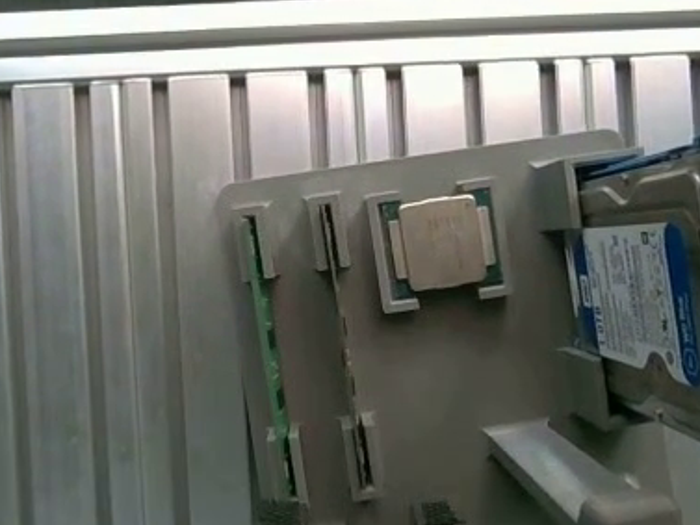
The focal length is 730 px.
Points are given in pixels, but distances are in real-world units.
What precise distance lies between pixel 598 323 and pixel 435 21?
17.2cm

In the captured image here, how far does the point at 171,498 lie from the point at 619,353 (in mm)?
226

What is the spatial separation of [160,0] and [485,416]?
40.81 inches

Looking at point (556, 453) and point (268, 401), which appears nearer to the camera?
point (556, 453)

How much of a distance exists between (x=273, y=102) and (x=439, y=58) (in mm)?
88

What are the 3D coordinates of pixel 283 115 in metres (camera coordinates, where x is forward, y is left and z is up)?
(0.370, 0.034, 0.075)

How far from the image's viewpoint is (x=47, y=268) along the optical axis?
0.36 meters

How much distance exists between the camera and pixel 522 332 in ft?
1.23

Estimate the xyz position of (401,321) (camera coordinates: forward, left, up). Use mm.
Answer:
(368, -26, -30)

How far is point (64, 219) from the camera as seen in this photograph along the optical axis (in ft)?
1.19

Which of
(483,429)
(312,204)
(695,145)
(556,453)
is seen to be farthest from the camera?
(483,429)

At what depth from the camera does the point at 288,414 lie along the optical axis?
36.2 cm

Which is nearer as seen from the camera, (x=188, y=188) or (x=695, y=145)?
(x=695, y=145)

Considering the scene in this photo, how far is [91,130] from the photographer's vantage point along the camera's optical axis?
363mm

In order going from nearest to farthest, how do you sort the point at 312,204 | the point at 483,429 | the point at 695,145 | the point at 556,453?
the point at 695,145 < the point at 556,453 < the point at 312,204 < the point at 483,429

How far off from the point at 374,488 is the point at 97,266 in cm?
17.5

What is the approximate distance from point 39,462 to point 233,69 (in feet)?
0.73

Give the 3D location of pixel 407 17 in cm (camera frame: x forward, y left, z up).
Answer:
(37.4, -2.9, 12.6)

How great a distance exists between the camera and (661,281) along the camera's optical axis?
274mm

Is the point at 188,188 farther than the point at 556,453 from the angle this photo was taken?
Yes

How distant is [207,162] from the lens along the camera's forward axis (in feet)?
1.20

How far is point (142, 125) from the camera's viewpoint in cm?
36.5

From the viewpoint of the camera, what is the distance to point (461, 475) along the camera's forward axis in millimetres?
371
